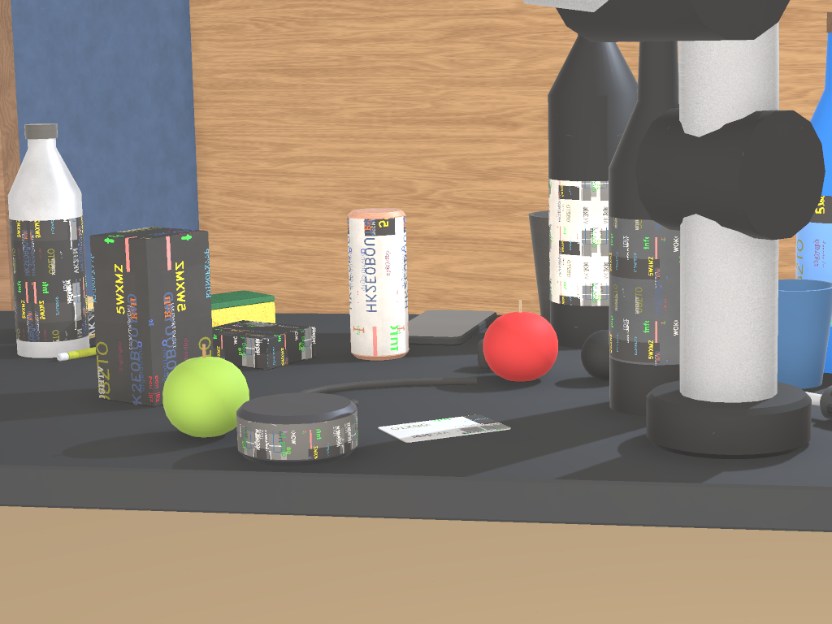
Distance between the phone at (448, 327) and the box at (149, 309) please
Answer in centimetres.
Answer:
40
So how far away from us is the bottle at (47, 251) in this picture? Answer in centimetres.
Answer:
159
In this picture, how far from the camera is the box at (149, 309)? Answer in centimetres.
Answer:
136
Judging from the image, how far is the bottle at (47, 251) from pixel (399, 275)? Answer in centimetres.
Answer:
33
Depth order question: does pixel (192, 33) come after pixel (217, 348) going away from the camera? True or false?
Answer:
true
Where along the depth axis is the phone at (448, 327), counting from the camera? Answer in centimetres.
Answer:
167
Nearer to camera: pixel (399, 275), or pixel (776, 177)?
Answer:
pixel (776, 177)
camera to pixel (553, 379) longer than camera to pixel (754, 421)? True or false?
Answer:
true
